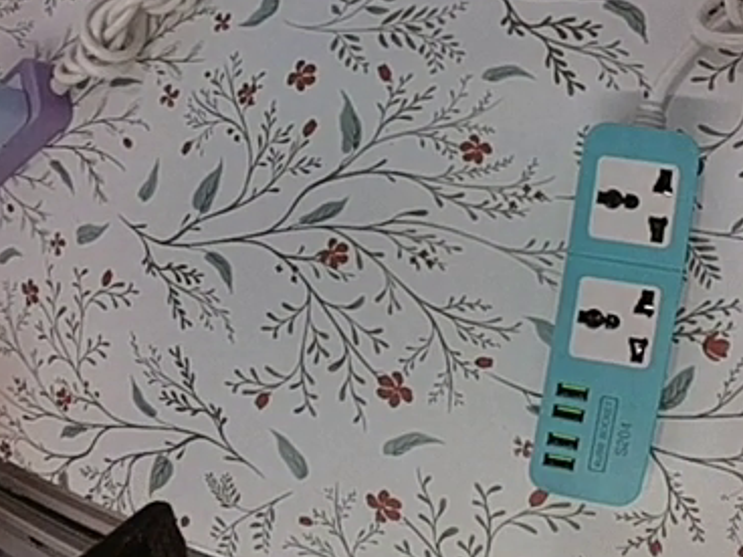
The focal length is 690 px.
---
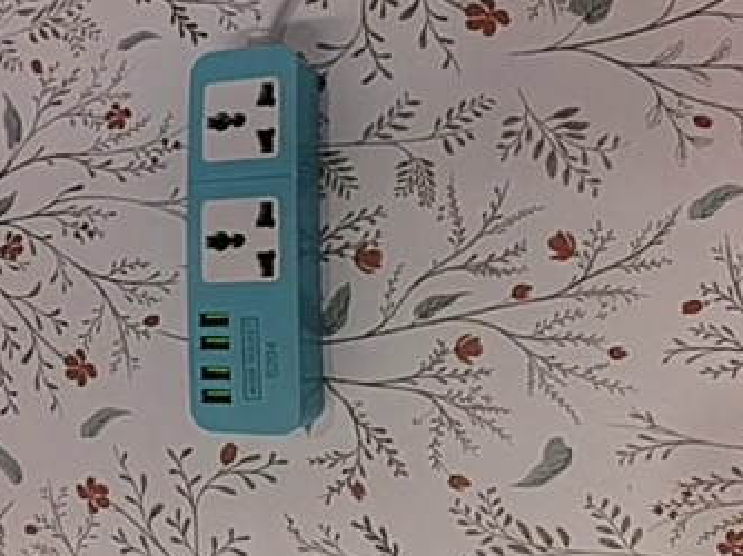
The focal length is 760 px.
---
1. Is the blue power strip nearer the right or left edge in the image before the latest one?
right
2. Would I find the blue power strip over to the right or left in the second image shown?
left
